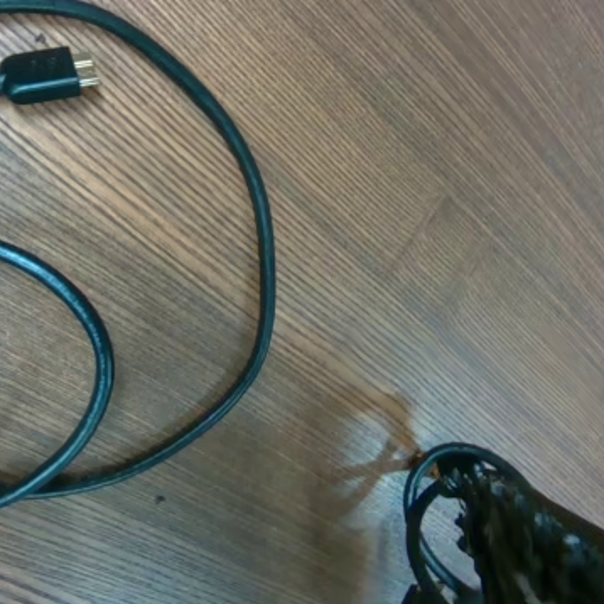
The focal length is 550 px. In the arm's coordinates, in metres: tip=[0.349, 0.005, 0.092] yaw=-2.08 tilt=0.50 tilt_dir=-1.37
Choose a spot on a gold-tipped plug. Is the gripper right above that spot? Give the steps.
Gold-tipped plug: pixel (81, 59)
Where the gripper would land: (110, 366)
Error right in the image ≈ -0.006 m
Error up in the image ≈ 0.100 m
Image right, in the arm's axes = (cos(yaw), sin(yaw)) = (cos(-2.08), sin(-2.08)) = (-0.487, -0.873)
Image up, in the arm's axes = (-sin(yaw), cos(yaw)) = (0.873, -0.487)
Move = error right · image right + error up · image up = -0.006 · (-0.487, -0.873) + 0.100 · (0.873, -0.487) = (0.090, -0.043) m
New position = tip + move = (0.349, 0.005) + (0.090, -0.043) = (0.439, -0.038) m
Length of the move = √(0.090² + (-0.043)²) = 0.100 m
Lined up (within 0.02 m)? 0.100 ≥ 0.02, so no
